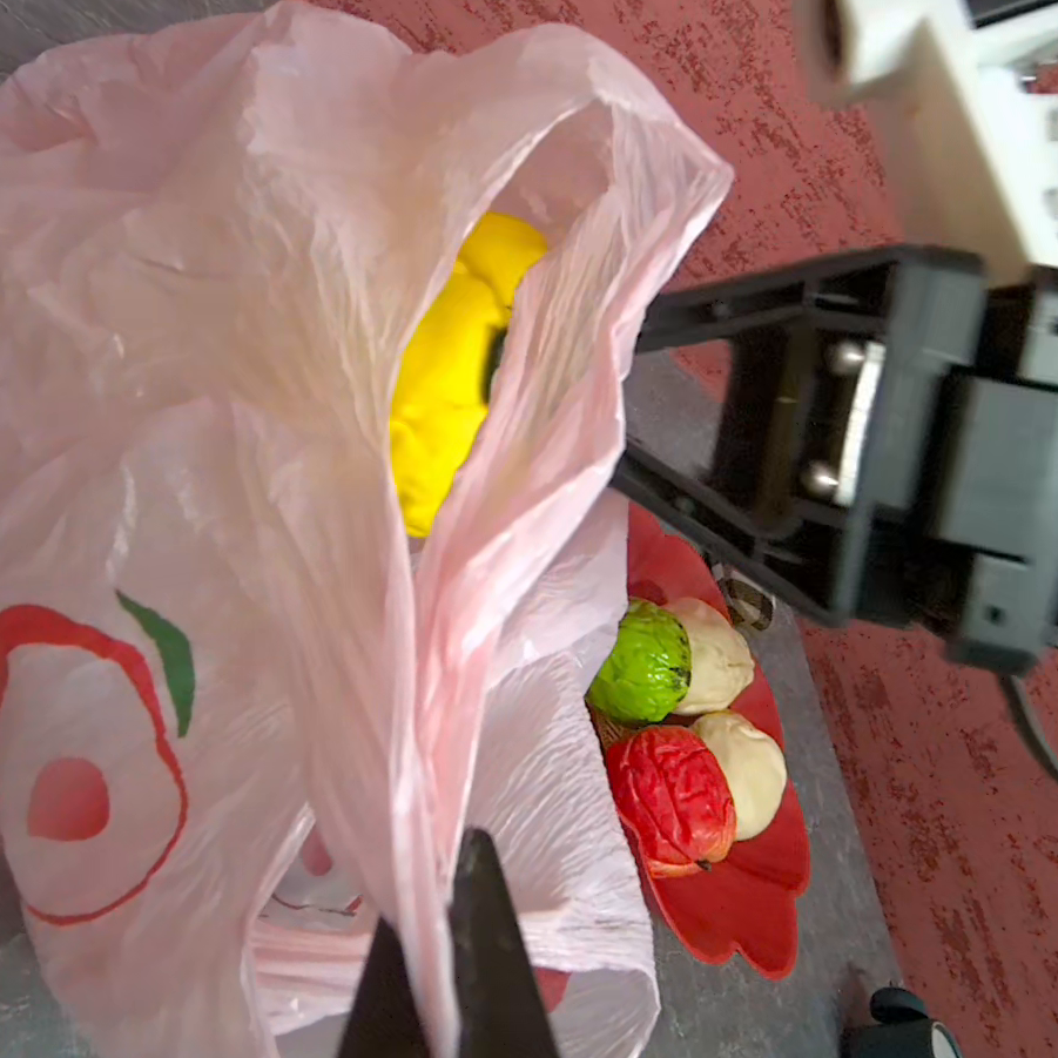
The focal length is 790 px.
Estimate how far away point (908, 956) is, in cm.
71.4
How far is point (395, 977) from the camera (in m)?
0.072
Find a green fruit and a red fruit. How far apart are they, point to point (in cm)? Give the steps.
Green fruit: at (637, 687), depth: about 44.2 cm
Red fruit: at (668, 786), depth: about 41.5 cm
Gap across the image: about 4.1 cm
Depth gap = 44.2 - 41.5 = 2.7 cm
Distance = sqrt(gap across the image^2 + depth gap^2) = sqrt(4.1^2 + 2.7^2) = 4.9 cm
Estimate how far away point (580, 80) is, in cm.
12.4
